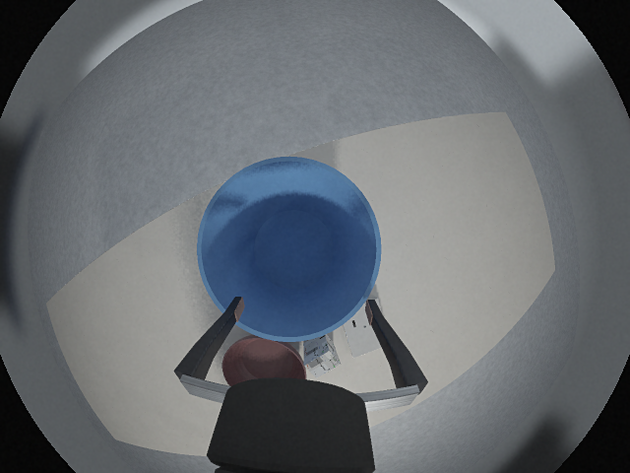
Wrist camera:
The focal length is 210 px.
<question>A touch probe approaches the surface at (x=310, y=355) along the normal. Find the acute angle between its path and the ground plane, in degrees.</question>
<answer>1 deg</answer>
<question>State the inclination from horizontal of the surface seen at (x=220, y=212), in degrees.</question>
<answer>84 deg</answer>
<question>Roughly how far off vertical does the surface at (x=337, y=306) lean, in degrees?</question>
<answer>6 deg</answer>
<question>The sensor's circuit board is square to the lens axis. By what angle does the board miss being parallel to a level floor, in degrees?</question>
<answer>5 deg</answer>
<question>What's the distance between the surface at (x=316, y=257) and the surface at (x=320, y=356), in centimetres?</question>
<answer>14.7 cm</answer>
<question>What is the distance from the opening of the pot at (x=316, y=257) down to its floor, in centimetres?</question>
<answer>14.4 cm</answer>
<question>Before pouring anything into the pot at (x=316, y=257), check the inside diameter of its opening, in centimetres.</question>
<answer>16.0 cm</answer>
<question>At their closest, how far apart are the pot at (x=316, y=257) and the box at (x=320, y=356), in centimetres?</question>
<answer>6.5 cm</answer>
